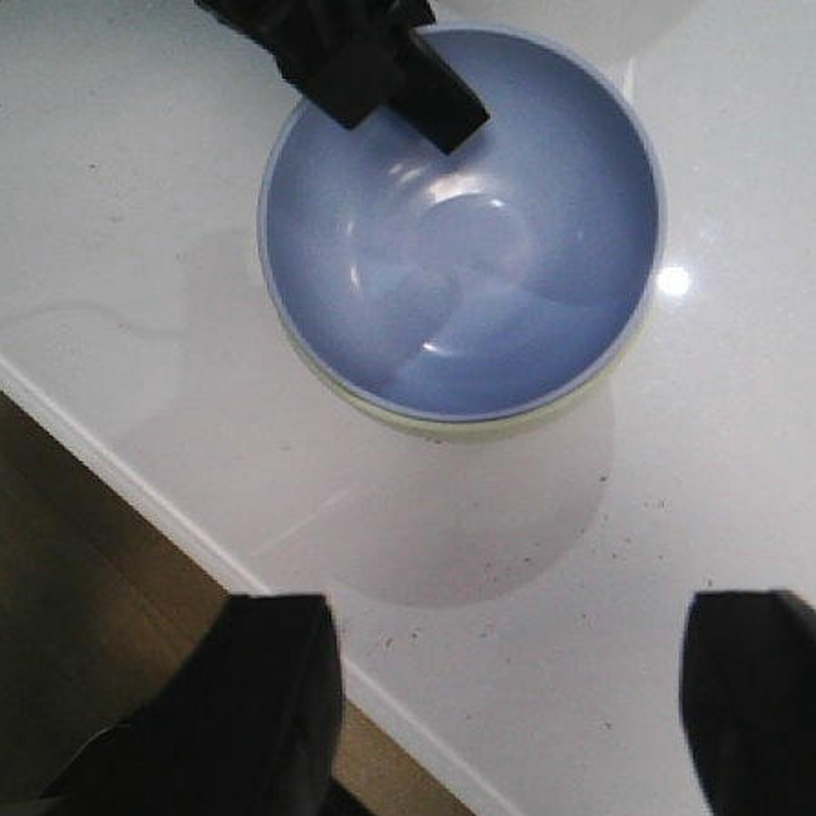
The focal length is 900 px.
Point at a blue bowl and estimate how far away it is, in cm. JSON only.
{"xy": [465, 284], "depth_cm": 35.5}
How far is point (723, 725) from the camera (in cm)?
9.8
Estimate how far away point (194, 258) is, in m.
0.387
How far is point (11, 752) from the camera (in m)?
1.005
